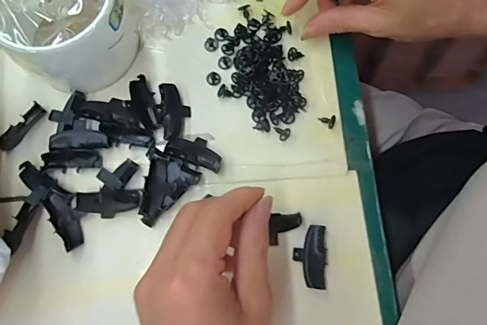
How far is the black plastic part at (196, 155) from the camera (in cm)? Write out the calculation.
Opposite edges: (167, 142), (221, 165)
Actual size ≈ 4.3 cm
Size in the image = √((221 - 167)² + (165 - 142)²) = 59 px
Focal length ≈ 410 px
Distance from the camera = focal length · actual size / size in the image = 410 · 4.3 / 59 = 29.9 cm
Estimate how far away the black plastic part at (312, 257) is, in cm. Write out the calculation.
Opposite edges: (311, 224), (311, 288)
Actual size ≈ 4.4 cm
Size in the image = 288 - 224 = 64 px
Distance from the camera = focal length · actual size / size in the image = 410 · 4.4 / 64 = 28.2 cm
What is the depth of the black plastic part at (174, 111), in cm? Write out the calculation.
Opposite edges: (172, 83), (174, 138)
Actual size ≈ 4.1 cm
Size in the image = √((174 - 172)² + (138 - 83)²) = 55 px
Distance from the camera = focal length · actual size / size in the image = 410 · 4.1 / 55 = 30.6 cm
